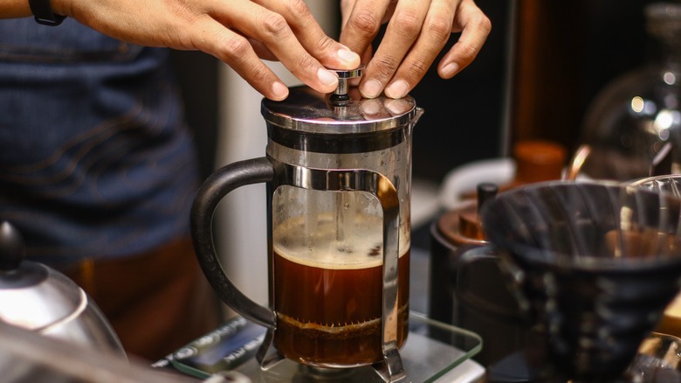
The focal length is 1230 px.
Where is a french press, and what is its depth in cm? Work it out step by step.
Location: (327, 227)
Endpoints: (325, 366), (338, 70)
Size in pixels = √((338 - 325)² + (366 - 70)²) = 296 px
True size ≈ 18.6 cm
Depth = focal length × true size / size in pixels = 1230 × 18.6 / 296 = 77.3 cm
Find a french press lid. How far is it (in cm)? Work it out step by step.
Location: (338, 111)
Endpoints: (261, 111), (415, 111)
Size in pixels = 415 - 261 = 154 px
True size ≈ 9.5 cm
Depth = focal length × true size / size in pixels = 1230 × 9.5 / 154 = 75.9 cm
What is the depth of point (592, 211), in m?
0.690
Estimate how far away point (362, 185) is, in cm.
75.2
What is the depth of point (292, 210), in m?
0.781
